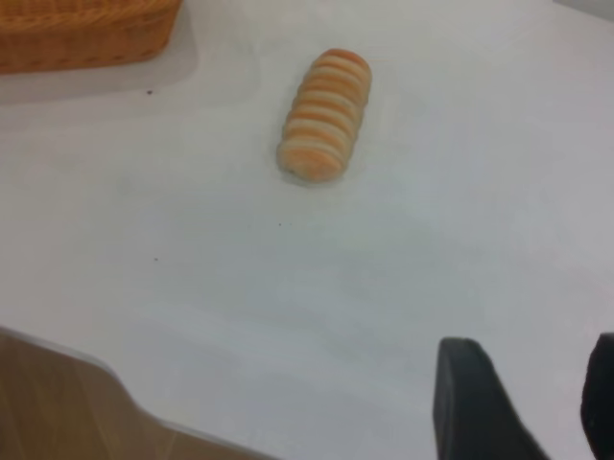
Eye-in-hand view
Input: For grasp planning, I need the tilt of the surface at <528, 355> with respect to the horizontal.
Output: 0°
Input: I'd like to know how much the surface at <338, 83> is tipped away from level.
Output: 2°
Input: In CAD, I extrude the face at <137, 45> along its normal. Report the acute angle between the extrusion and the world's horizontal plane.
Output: 20°
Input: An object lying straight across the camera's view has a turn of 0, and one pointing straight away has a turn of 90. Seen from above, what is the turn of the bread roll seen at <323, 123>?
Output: 74°
